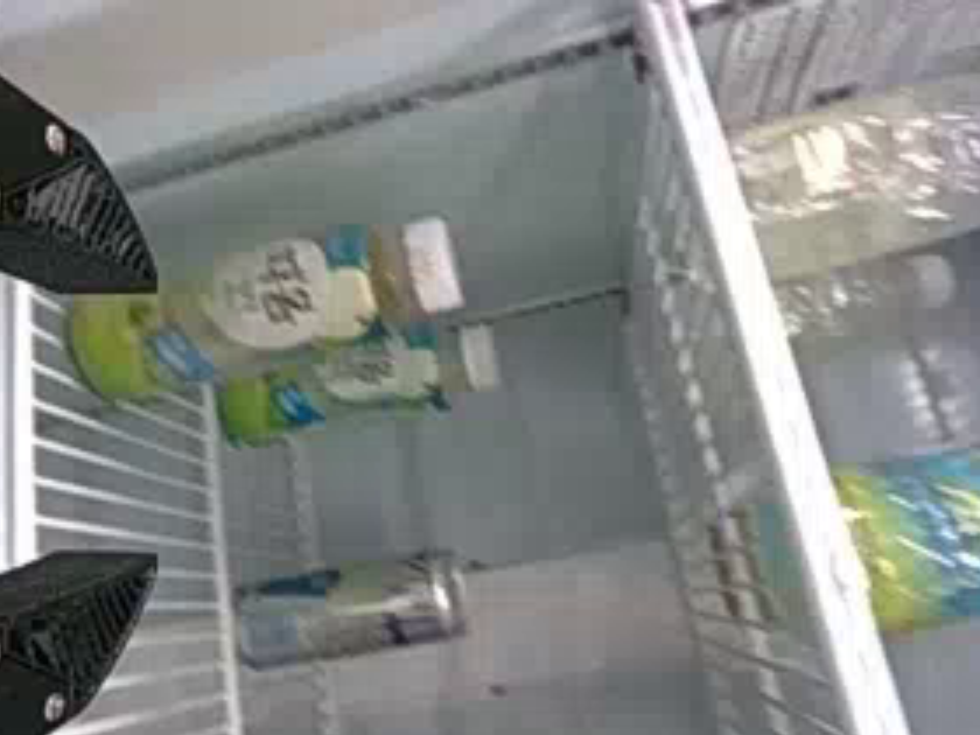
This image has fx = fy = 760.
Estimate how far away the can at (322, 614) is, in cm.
44.1
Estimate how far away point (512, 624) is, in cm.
56.6
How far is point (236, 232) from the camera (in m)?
0.425
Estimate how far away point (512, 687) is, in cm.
55.8
